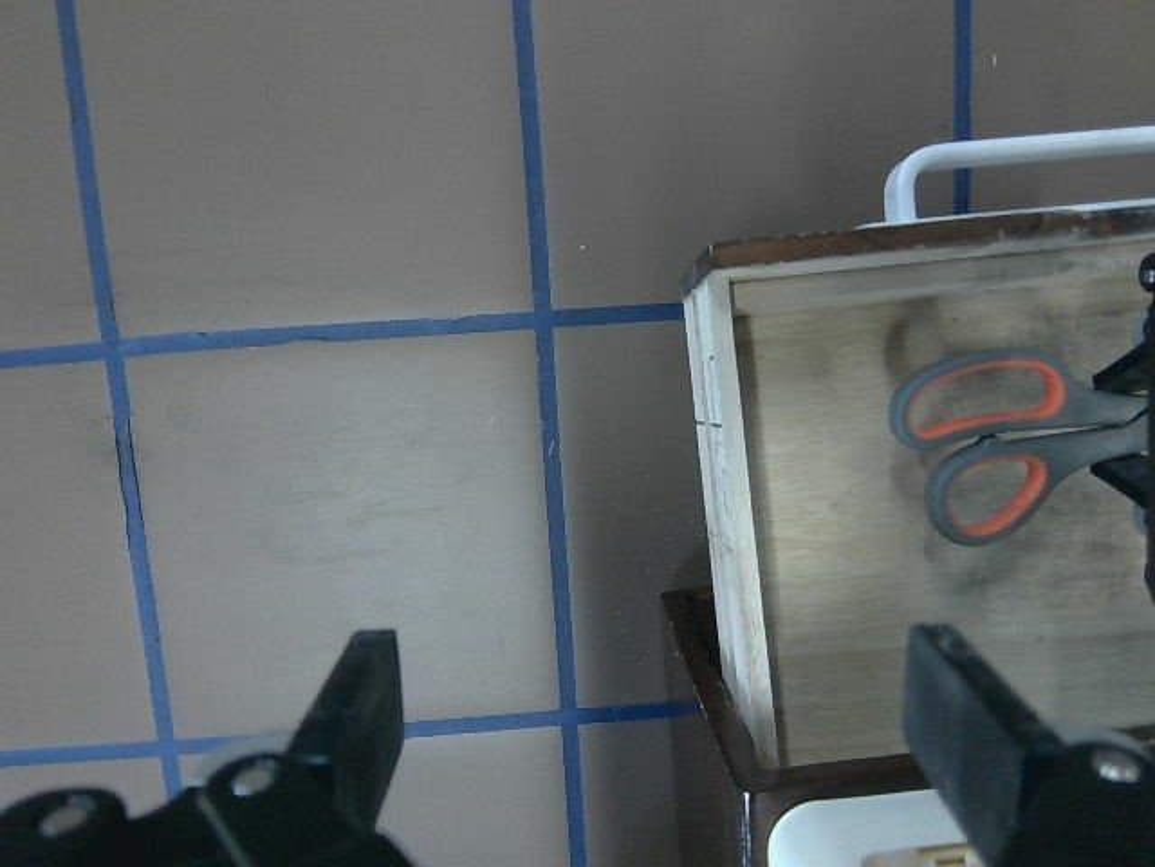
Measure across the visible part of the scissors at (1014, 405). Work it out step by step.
Real size ≈ 6.5 cm
Opposite edges: (991, 351), (1051, 490)
Size in pixels = √((1051 - 991)² + (490 - 351)²) = 151 px
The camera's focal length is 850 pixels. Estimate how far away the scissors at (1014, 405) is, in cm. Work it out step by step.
Distance = focal length · real size / size in pixels = 850 · 6.5 / 151 = 36.6 cm
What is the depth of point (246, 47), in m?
0.446
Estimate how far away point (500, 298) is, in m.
0.470
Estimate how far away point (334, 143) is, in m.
0.455
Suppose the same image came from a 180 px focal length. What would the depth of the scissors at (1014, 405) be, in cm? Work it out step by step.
Distance = focal length · real size / size in pixels = 180 · 6.5 / 151 = 7.7 cm
